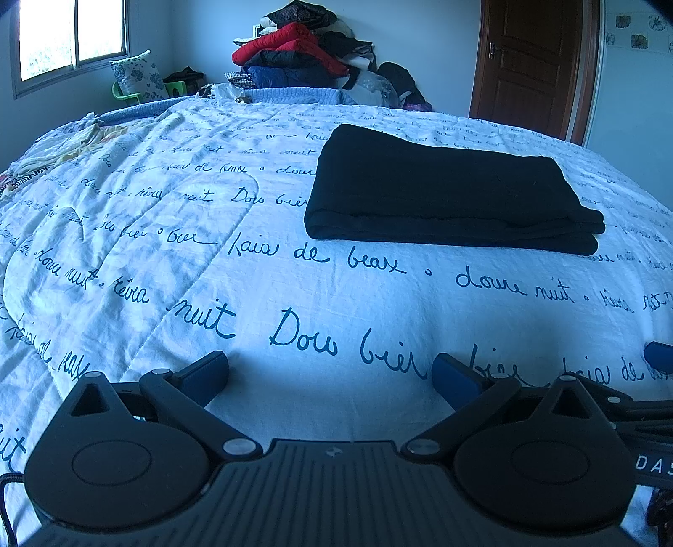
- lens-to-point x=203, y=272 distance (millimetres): 193
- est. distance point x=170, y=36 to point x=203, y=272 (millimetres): 3025
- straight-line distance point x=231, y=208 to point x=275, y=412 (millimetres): 182
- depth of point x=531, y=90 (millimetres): 1684
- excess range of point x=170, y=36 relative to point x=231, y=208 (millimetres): 1580
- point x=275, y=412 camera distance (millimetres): 134
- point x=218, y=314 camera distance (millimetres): 171
